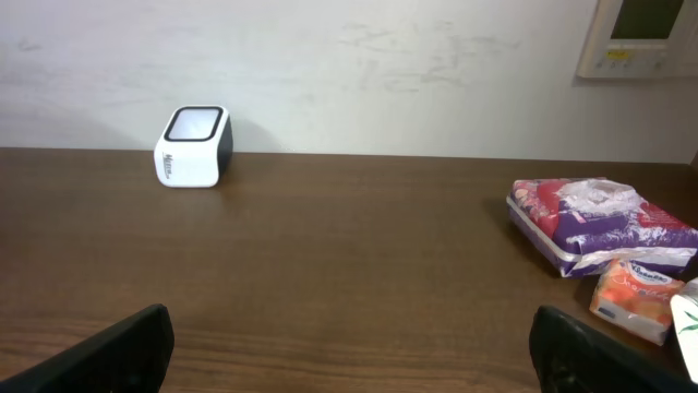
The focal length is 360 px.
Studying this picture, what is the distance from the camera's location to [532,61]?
537mm

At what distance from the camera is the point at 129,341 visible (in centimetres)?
7.8

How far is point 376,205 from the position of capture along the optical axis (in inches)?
18.79

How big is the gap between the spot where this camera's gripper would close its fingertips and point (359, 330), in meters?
0.221

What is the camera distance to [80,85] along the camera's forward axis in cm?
59.6

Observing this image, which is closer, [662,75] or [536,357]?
[536,357]

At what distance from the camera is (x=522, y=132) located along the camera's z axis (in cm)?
59.3

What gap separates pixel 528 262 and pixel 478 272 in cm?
6.0

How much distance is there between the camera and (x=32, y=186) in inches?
20.67

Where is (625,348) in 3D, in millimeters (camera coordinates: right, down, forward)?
(55, 30, 69)

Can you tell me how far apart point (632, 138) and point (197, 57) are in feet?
2.383

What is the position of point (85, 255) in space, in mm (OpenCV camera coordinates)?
(-284, 66, 383)

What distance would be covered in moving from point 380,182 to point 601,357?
47.0 centimetres

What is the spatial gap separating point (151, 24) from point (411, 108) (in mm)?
430

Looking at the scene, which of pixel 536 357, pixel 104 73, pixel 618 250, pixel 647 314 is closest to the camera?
pixel 536 357

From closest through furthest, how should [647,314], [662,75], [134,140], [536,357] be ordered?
1. [536,357]
2. [647,314]
3. [662,75]
4. [134,140]

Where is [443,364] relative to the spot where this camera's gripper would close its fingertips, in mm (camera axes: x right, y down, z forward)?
(76, 96, 178)

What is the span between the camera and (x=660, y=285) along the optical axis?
0.315 meters

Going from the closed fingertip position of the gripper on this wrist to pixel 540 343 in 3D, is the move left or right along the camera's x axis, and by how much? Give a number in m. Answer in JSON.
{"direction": "right", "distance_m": 0.050}

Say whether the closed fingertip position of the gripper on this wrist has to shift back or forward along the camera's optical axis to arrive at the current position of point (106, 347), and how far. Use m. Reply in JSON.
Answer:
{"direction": "back", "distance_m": 0.023}

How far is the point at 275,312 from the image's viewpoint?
317mm

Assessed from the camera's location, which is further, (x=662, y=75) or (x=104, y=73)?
(x=104, y=73)

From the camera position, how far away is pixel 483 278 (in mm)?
356

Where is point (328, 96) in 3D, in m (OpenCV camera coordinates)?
(-0.028, -0.162, 0.582)

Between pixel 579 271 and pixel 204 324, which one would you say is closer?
pixel 204 324

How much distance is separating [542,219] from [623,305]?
10.0cm

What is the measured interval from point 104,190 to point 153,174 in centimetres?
7.1
